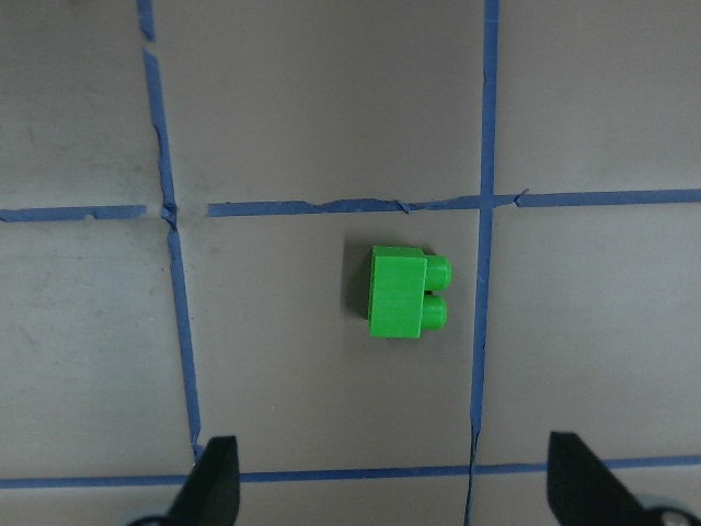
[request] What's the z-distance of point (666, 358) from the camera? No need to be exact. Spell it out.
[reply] forty-three centimetres
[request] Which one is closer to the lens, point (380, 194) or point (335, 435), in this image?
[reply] point (380, 194)
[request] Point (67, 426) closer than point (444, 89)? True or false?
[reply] false
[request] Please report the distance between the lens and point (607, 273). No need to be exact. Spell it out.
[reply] forty centimetres
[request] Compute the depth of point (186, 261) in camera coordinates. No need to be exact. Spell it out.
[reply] forty centimetres
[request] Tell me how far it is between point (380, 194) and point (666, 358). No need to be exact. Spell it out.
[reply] twenty-eight centimetres
